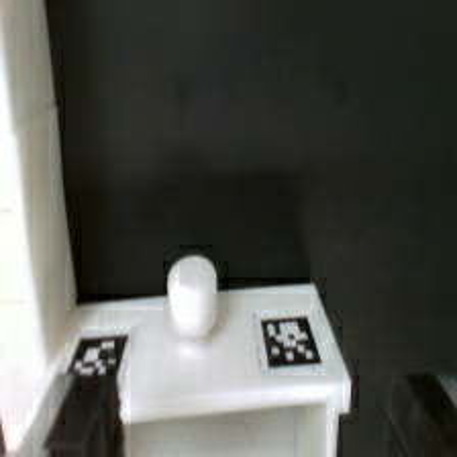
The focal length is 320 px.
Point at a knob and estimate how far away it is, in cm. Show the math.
Position in the image: (192, 294)
Endpoints: (168, 295), (217, 295)
Apparent span = 217 - 168 = 49 px
Real span ≈ 1.8 cm
Depth = focal length * real span / apparent span = 320 * 1.8 / 49 = 11.8 cm
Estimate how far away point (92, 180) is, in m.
0.14
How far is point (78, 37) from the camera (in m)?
0.13
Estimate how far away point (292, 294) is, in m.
0.15
